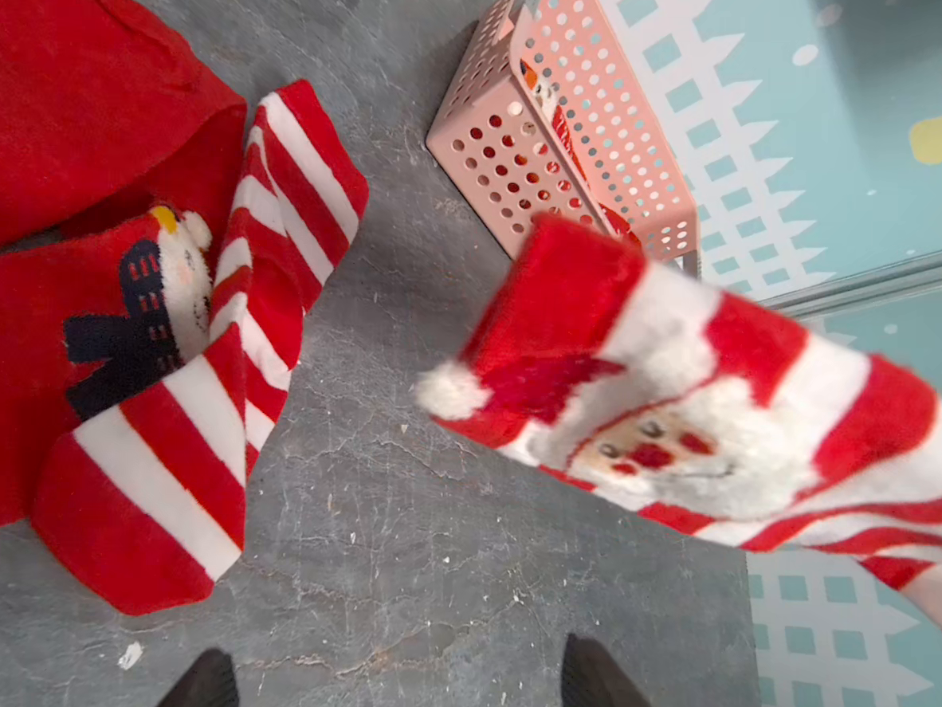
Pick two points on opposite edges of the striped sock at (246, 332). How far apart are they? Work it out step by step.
Real size ≈ 22.0 cm
Opposite edges: (94, 591), (349, 159)
Apparent size = √((349 - 94)² + (591 - 159)²) = 502 px
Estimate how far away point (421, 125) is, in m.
0.376
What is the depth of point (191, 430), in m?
0.181
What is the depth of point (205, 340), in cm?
19.8
